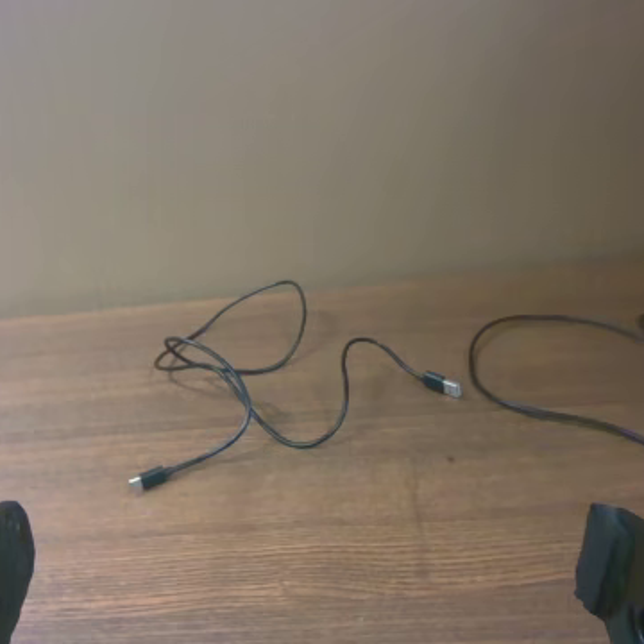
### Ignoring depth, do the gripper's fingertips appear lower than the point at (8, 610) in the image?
no

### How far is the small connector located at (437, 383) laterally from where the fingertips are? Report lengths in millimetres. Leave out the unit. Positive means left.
-89

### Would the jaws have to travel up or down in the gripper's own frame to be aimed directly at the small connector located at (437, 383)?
down

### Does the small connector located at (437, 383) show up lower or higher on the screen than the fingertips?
higher

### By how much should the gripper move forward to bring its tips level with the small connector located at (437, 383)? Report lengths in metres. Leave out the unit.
0.303

